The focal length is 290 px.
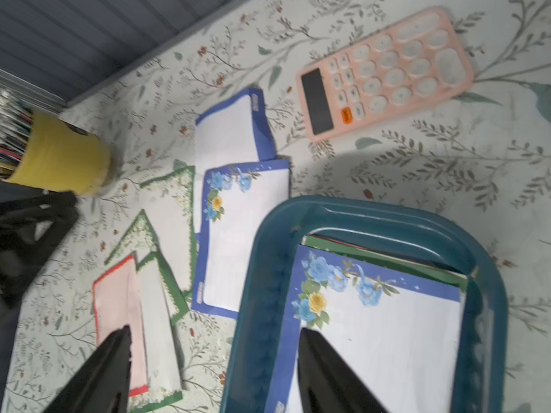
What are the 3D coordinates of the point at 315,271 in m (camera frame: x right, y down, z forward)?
(0.035, 0.058, 0.299)

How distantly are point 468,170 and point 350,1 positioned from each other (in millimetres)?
214

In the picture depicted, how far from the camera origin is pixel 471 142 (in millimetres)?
270

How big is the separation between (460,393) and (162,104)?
1.572ft

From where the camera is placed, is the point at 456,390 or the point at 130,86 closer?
the point at 456,390

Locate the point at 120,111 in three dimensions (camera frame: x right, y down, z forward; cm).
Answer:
(-30.8, -17.7, 51.6)

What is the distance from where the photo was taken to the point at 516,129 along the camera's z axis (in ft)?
0.850

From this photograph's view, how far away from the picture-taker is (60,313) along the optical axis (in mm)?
491

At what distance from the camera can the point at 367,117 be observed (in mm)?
294

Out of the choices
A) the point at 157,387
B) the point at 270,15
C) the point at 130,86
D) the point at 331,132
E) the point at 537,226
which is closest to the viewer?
the point at 537,226

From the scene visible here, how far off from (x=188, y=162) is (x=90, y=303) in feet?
0.946

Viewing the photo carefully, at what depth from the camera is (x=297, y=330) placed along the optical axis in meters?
0.295

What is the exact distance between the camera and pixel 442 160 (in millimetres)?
277

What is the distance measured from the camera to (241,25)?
40.7 cm

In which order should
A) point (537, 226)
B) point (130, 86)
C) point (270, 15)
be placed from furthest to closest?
point (130, 86), point (270, 15), point (537, 226)

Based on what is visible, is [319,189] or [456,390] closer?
[456,390]

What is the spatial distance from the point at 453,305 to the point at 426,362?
46 mm

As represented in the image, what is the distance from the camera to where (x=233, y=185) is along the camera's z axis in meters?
0.358

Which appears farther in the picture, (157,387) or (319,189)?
(157,387)

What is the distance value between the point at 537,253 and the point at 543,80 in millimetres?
121

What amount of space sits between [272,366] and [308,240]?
118mm

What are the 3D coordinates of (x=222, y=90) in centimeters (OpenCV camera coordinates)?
(-7.8, -15.7, 40.3)

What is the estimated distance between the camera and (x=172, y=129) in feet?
1.436
